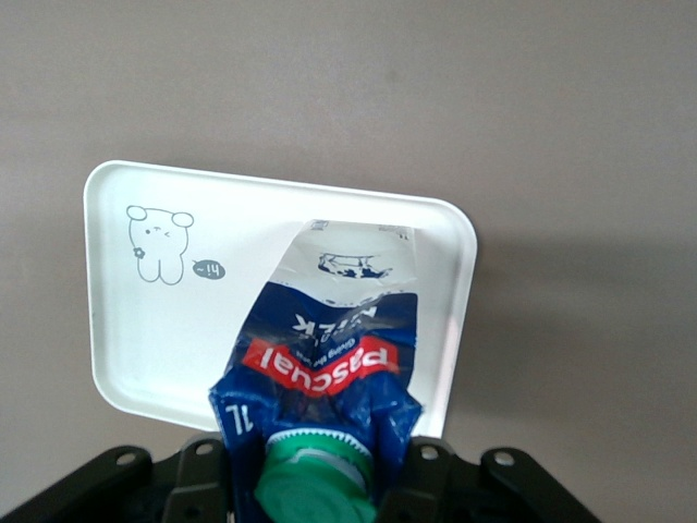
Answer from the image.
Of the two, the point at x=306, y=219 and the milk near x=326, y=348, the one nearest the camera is the milk near x=326, y=348.
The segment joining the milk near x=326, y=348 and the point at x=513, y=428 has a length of 9.8 in.
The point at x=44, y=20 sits 12.5 in from the camera.
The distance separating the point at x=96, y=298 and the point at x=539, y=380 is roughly 14.4 in.
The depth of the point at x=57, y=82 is 12.9 in.
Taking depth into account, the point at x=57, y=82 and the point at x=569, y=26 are 14.7 in apart.
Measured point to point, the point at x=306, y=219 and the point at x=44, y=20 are 9.9 in apart.
